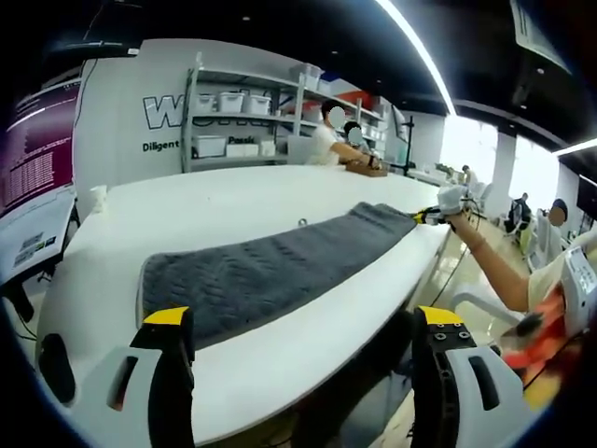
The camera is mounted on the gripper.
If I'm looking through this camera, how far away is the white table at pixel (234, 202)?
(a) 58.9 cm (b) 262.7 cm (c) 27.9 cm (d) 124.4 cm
(a)
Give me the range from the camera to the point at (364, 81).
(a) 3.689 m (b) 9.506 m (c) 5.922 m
(a)
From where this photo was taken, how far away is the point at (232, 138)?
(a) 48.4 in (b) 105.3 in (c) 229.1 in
(b)
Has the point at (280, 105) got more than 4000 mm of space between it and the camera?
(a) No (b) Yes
(a)
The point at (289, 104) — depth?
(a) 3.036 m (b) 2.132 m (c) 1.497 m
(a)
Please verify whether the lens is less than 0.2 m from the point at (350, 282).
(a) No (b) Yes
(a)
